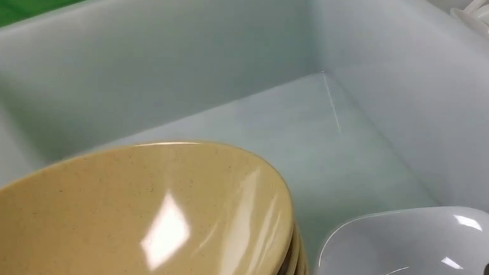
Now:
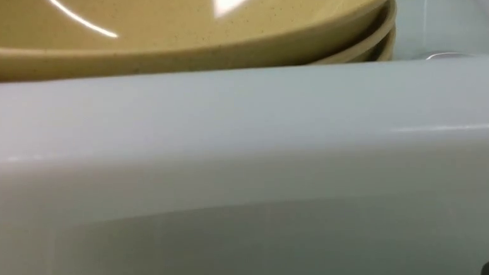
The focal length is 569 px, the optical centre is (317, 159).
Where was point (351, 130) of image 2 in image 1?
out of view
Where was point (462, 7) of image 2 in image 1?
[365, 133]
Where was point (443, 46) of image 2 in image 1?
[357, 179]
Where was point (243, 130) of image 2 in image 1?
out of view
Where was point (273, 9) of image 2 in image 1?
[202, 225]
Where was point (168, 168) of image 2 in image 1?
out of view
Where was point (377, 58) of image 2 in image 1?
out of view
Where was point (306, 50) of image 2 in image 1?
out of view
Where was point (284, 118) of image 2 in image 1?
out of view
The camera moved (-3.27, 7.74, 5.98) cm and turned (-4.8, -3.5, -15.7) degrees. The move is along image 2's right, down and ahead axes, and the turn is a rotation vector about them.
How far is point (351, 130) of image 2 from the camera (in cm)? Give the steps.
Match in image 1: out of view, so can't triangulate
Depth by eye: about 12.0 cm
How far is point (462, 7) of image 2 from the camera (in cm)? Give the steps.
Match in image 1: (365, 133)
Lens distortion: small
Corrected for the turn = (365, 133) rotated by (4.8, 3.5, 15.7) degrees = (412, 104)
Disparity in y = 104 - 7 = 97 px
Pixels from centre = 104 - 159 = -55 px
Depth = (focal length * move down - pixels from centre * move ahead) / disparity = (569 * 7.74 - (-55) * 5.98) / 97 = (4404.06 - (-328.9)) / 97 = 4732.96 / 97 = 48.8 cm
